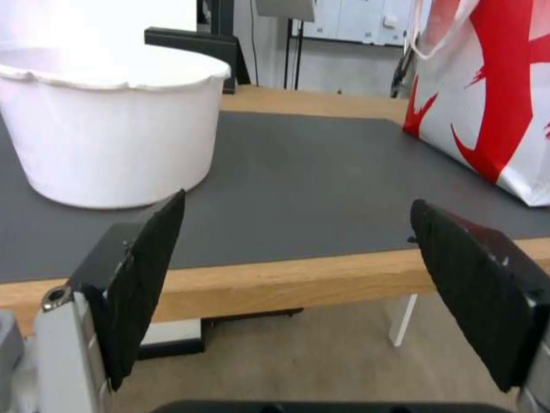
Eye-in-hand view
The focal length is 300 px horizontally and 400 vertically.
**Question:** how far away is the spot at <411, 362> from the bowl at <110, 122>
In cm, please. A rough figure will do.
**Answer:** approx. 130 cm

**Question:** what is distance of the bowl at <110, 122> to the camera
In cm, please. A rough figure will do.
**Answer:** approx. 23 cm

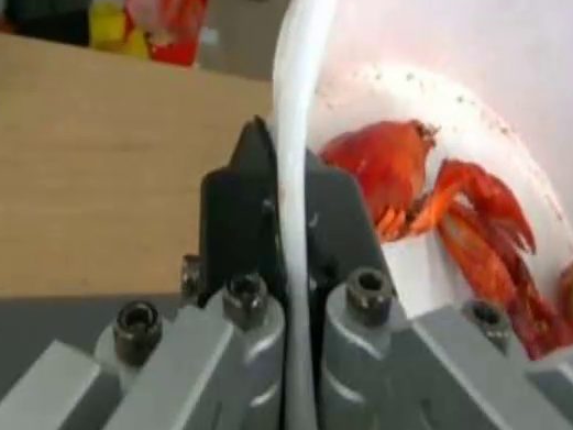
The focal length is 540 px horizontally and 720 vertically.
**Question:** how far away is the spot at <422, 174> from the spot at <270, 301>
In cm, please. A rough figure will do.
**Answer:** approx. 13 cm

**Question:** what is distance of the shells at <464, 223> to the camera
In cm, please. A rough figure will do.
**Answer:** approx. 22 cm

